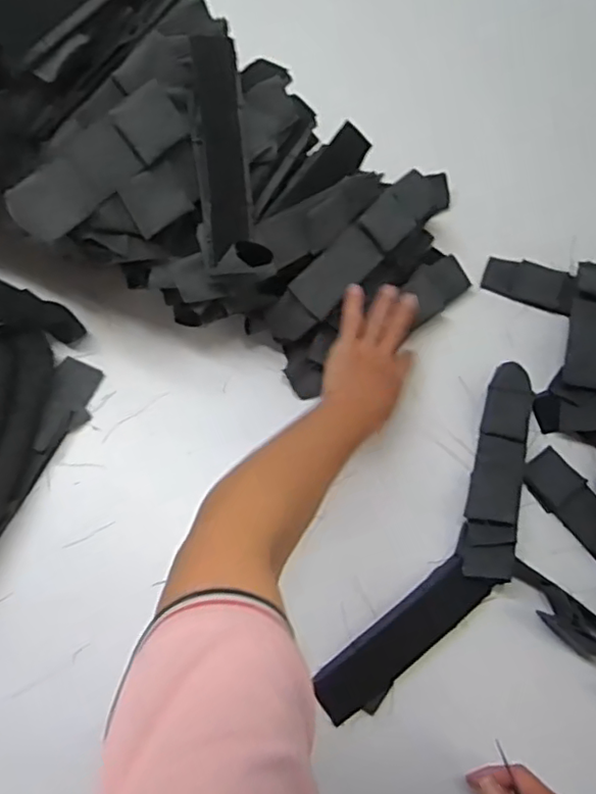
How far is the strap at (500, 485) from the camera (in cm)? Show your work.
Opposite edges: (512, 362), (482, 578)
Real size ~ 21.2 cm
Size in the image = sqrt((512 - 482)**2 + (578 - 362)**2) = 218 px
Focal length ~ 620 px
Depth = focal length * real size / size in the image = 620 * 21.2 / 218 = 60.3 cm
